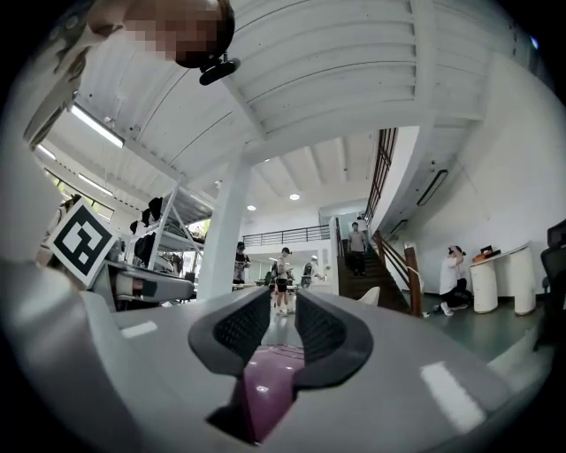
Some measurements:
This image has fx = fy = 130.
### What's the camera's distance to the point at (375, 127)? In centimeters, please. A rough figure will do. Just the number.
114

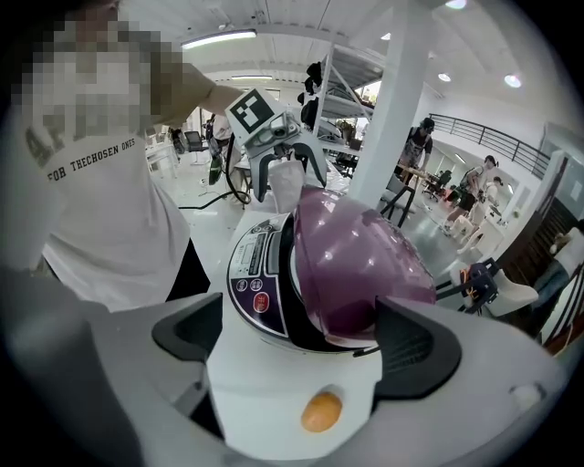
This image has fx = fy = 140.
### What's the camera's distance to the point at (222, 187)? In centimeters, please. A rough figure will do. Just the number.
224

